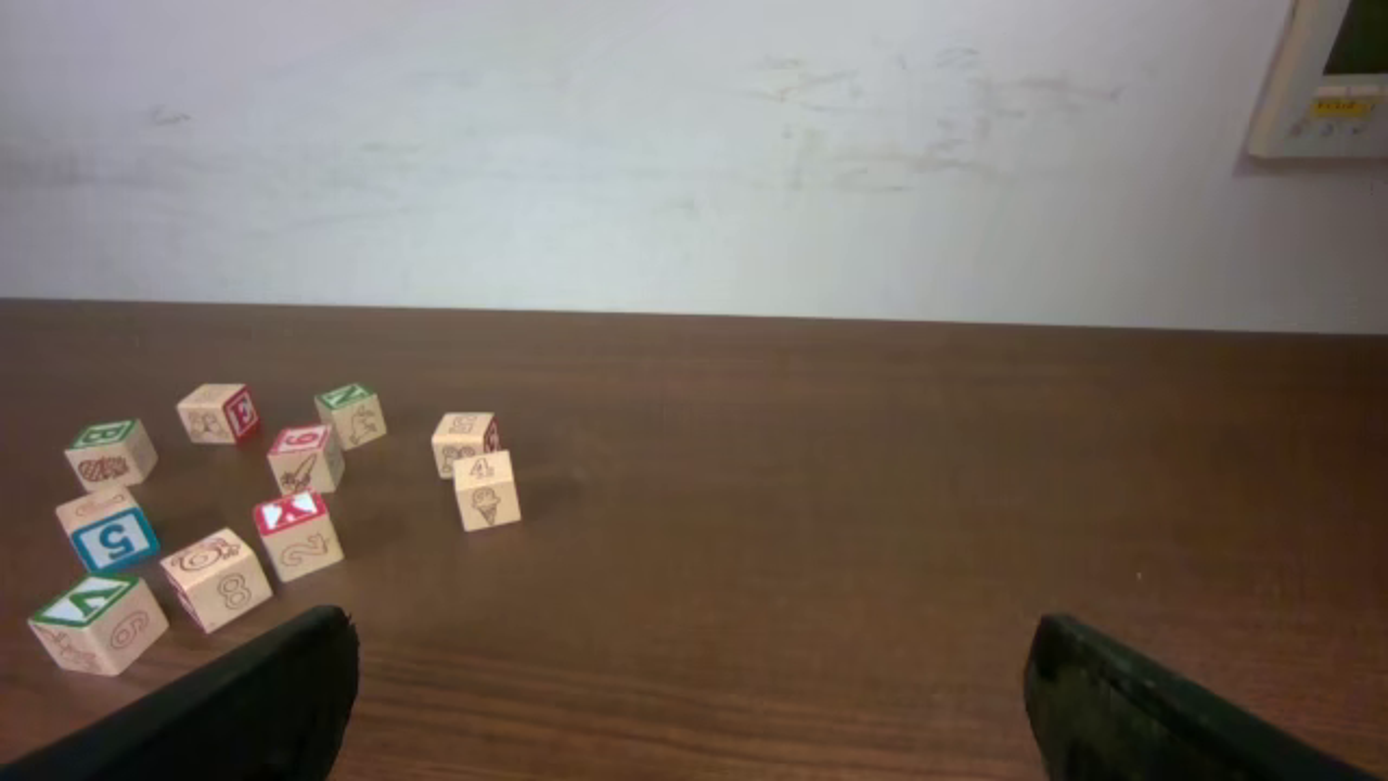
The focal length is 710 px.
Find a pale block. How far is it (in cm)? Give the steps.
Position in the image: (98, 625)
Edge pixels: (74, 586), (129, 663)
Span in pixels = sqrt((129 - 74)^2 + (663 - 586)^2) = 95 px
Physical span: about 4.2 cm
Distance = focal length * physical span / span in pixels = 710 * 4.2 / 95 = 31.4 cm
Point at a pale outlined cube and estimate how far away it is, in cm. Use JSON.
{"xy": [113, 456], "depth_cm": 41.8}
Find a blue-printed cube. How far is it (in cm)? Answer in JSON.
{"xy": [103, 519], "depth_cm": 35.2}
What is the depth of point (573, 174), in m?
0.596
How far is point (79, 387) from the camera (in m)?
0.548
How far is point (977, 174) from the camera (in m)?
0.552
